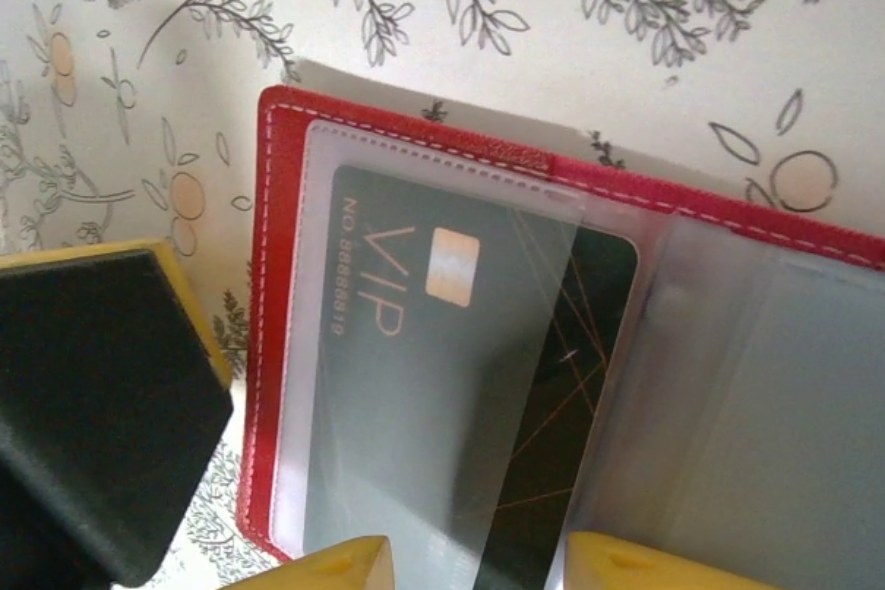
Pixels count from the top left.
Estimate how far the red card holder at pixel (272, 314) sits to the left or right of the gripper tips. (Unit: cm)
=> Left 4.3 centimeters.
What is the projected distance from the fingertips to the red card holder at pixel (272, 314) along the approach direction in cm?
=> 4.4 centimeters.
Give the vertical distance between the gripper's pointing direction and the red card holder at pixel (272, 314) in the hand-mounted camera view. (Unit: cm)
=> Up 2.6 centimeters.
